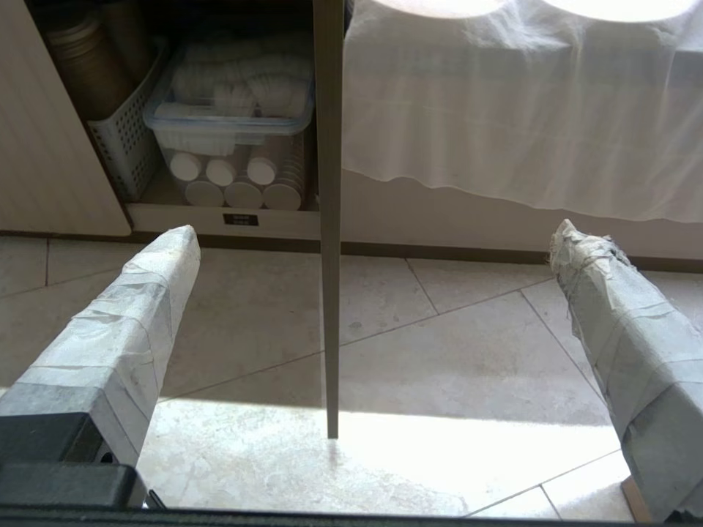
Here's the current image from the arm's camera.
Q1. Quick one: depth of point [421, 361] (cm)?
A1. 88.9 cm.

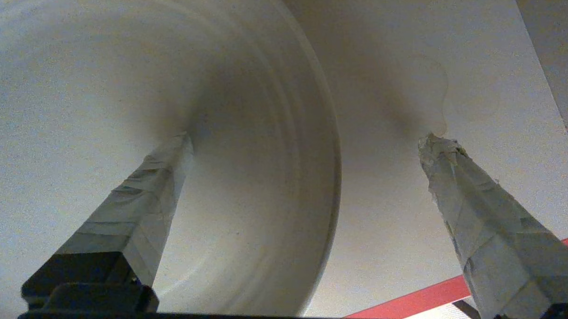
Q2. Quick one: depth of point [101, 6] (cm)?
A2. 13.4 cm.

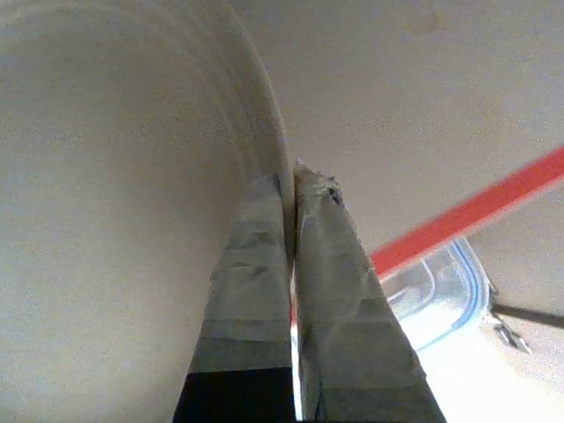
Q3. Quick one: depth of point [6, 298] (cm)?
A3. 18.8 cm.

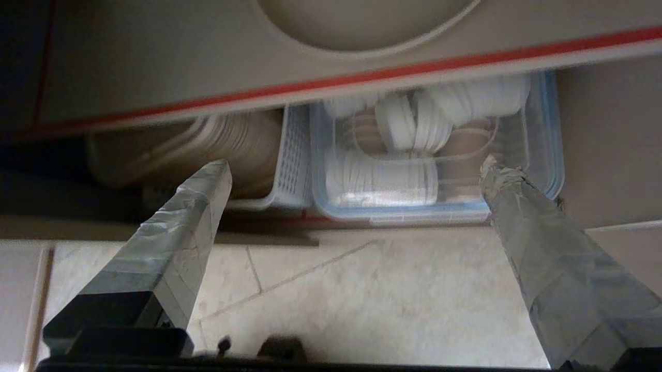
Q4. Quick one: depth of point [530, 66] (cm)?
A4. 22.2 cm.

